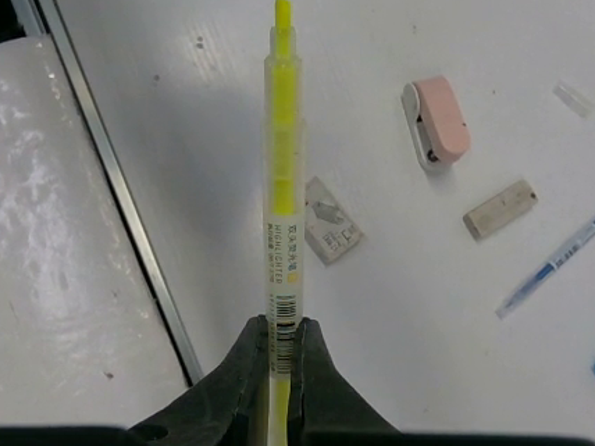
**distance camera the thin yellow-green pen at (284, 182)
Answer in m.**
~0.122 m

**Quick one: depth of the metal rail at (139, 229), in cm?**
~38.1 cm

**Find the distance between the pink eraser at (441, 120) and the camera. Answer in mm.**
~375 mm

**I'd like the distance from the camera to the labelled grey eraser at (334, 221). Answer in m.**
~0.380 m

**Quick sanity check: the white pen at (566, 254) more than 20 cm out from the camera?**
yes

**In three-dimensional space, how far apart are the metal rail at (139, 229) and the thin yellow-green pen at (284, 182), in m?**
~0.281 m

